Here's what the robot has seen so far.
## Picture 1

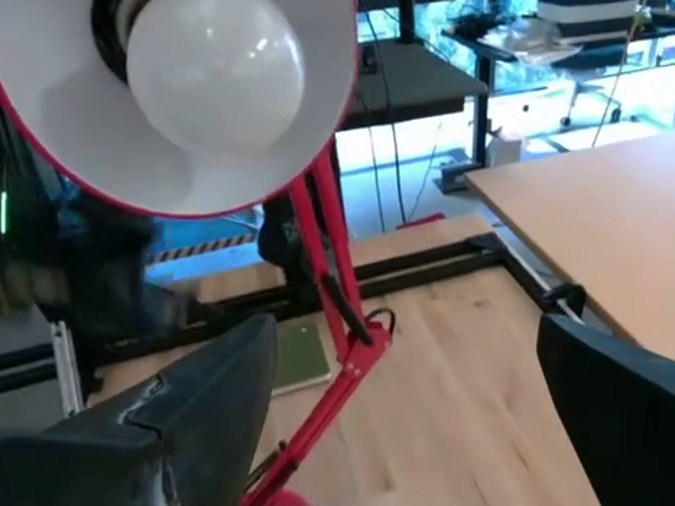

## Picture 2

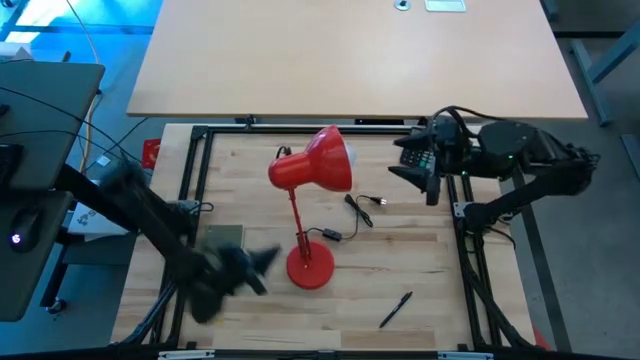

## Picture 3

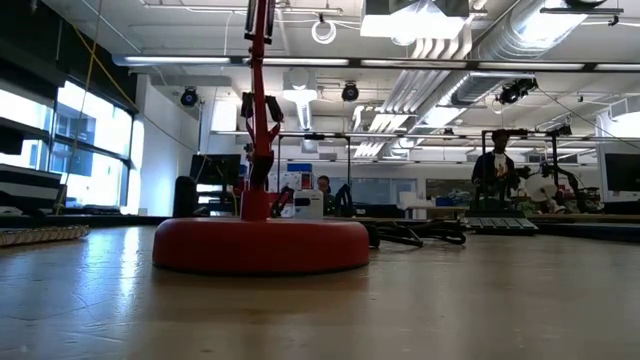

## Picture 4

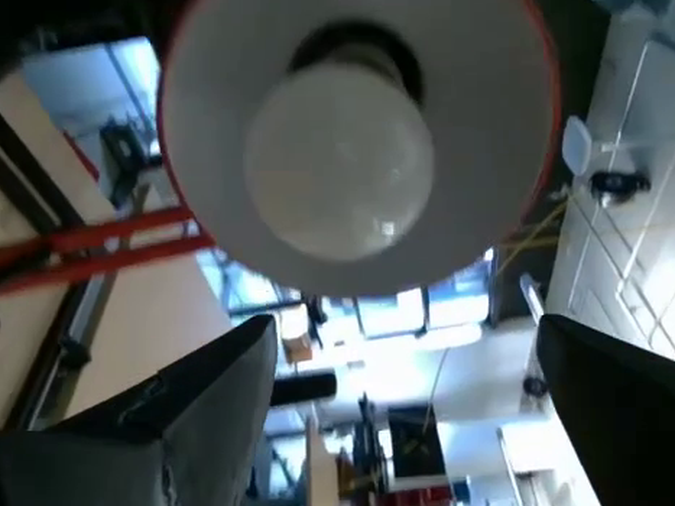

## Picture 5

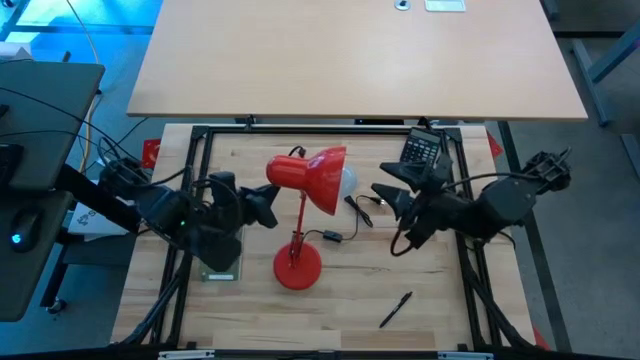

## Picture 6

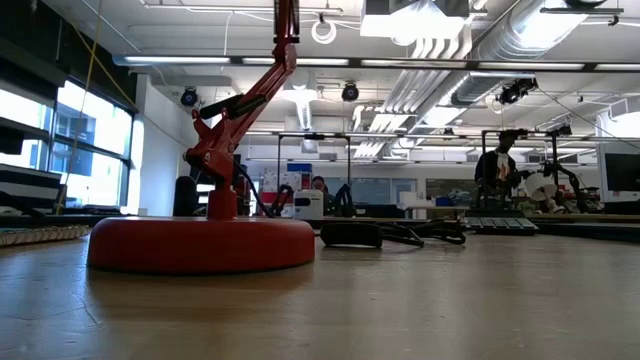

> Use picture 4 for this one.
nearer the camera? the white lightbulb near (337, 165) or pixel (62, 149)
Going with the white lightbulb near (337, 165).
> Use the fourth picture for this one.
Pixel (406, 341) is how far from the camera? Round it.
Roughly 4.51 m.
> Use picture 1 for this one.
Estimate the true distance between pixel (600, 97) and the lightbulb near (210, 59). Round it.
About 3.85 m.
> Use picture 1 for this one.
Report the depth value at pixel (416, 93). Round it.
Roughly 1.06 m from the viewpoint.
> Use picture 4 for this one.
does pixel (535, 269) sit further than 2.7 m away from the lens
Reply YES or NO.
YES.
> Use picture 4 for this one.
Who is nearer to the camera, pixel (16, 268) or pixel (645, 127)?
Pixel (16, 268) sits closer.
